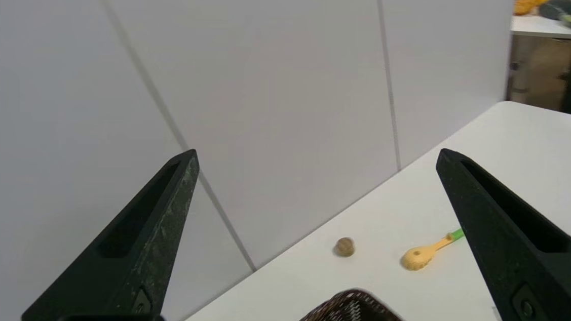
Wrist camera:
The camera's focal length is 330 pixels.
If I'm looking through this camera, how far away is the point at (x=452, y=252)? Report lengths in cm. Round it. about 56 cm
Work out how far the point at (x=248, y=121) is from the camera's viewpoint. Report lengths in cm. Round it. about 51 cm
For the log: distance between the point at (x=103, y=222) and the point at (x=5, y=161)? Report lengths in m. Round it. about 0.13 m
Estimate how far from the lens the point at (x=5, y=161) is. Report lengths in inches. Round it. about 15 in
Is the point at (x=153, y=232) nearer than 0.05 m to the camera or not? no
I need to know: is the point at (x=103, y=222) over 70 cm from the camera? no
